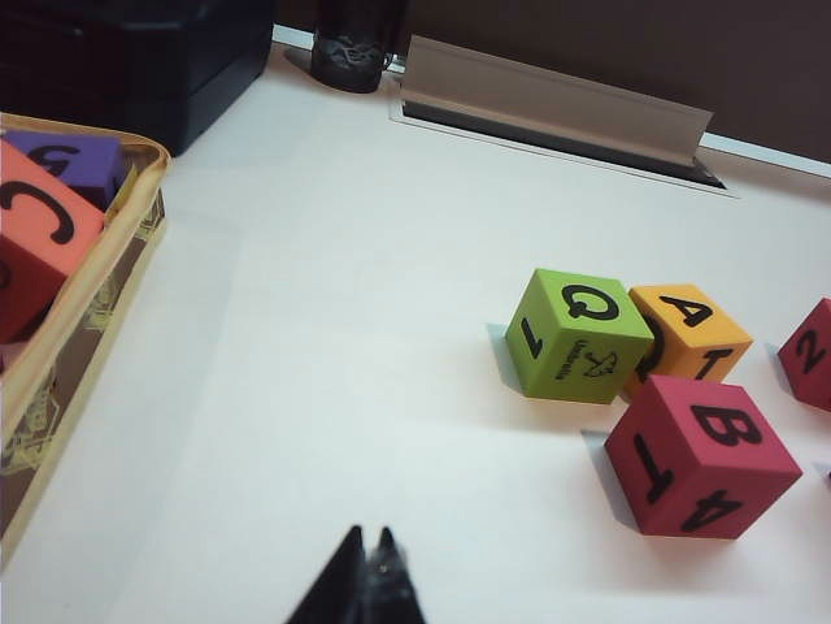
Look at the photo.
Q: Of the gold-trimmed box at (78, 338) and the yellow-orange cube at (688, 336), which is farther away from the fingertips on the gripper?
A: the yellow-orange cube
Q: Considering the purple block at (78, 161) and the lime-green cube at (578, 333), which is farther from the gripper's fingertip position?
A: the purple block
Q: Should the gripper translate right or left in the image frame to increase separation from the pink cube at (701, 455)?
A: left
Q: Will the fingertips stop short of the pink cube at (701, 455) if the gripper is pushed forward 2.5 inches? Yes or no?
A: yes
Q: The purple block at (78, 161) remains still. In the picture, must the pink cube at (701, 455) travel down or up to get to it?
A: up
